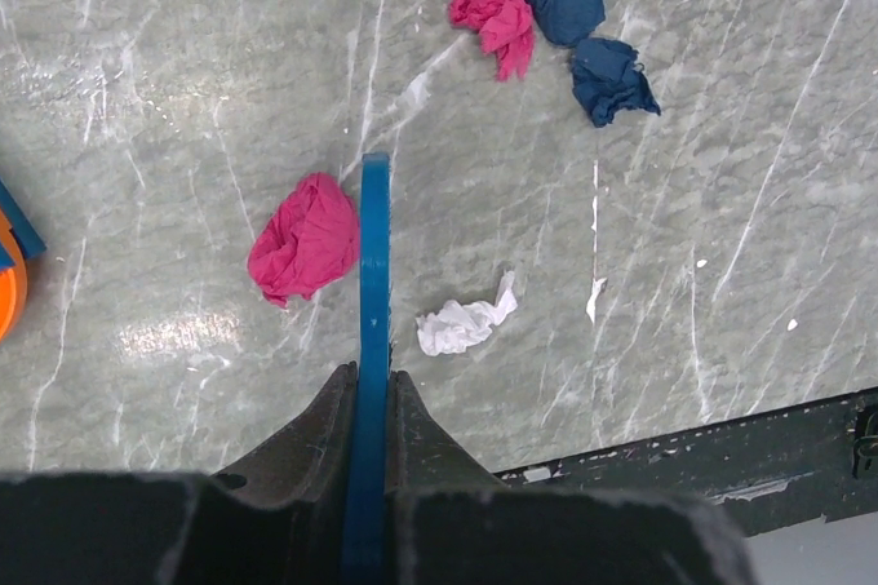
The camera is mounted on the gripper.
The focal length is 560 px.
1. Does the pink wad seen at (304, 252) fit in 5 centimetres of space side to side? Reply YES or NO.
NO.
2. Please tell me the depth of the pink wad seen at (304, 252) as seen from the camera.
About 28.8 centimetres.
